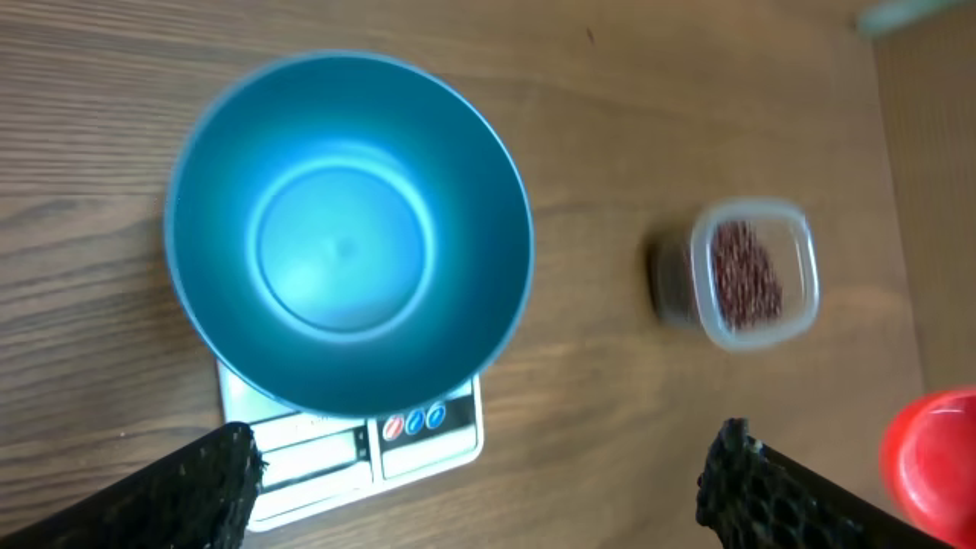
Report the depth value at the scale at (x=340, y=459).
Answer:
28.8 cm
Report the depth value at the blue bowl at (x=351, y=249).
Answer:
28.0 cm
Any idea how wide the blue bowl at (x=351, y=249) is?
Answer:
16.4 cm
